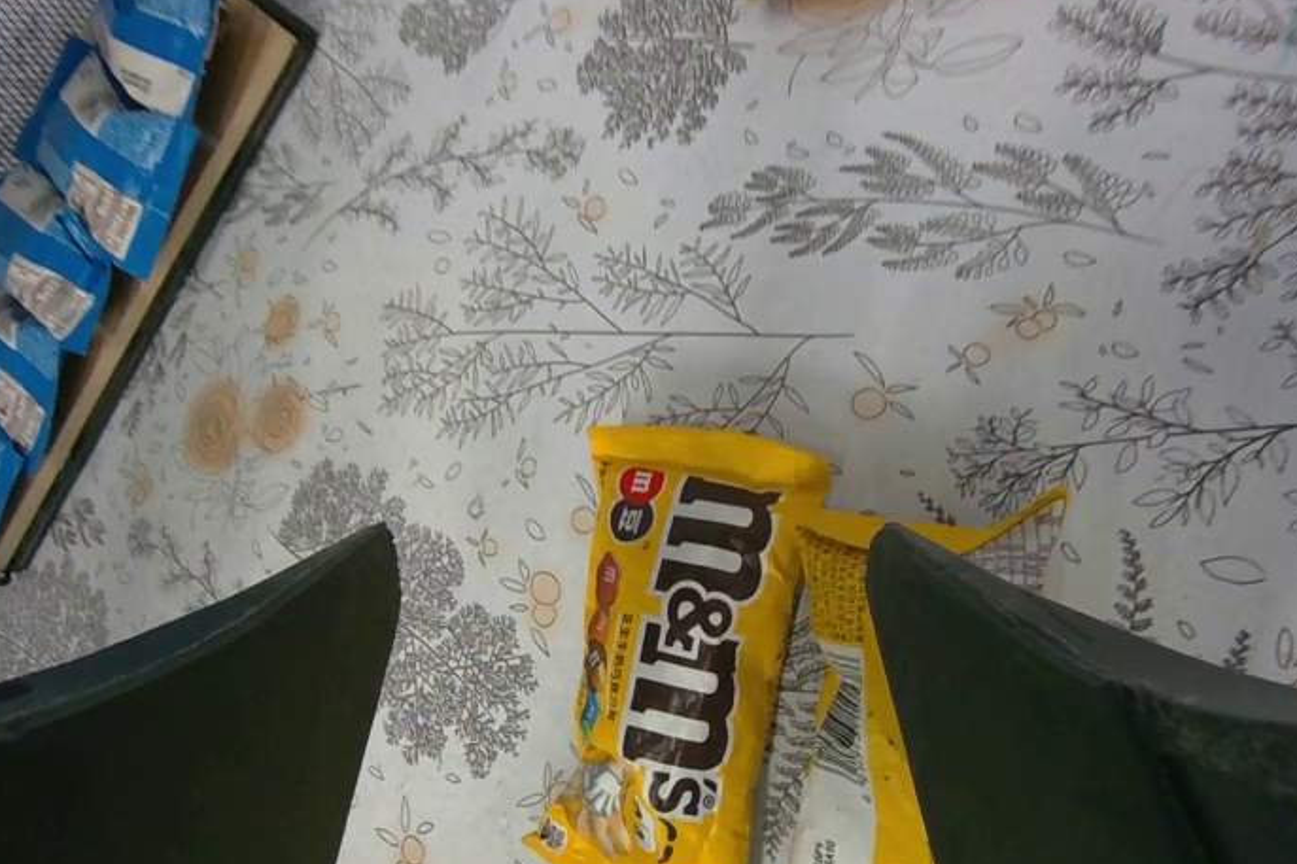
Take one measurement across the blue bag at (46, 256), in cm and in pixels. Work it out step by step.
Real size ~ 4.4 cm
Edges: (15, 295), (78, 217)
Size in pixels = sqrt((78 - 15)**2 + (295 - 217)**2) = 100 px
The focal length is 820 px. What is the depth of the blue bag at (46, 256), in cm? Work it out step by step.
Depth = focal length * real size / size in pixels = 820 * 4.4 / 100 = 36.1 cm
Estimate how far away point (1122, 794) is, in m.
0.071
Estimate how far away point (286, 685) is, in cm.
10.1
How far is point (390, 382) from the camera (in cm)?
28.8
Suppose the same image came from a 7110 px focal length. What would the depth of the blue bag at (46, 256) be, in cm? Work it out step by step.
Depth = focal length * real size / size in pixels = 7110 * 4.4 / 100 = 312.8 cm
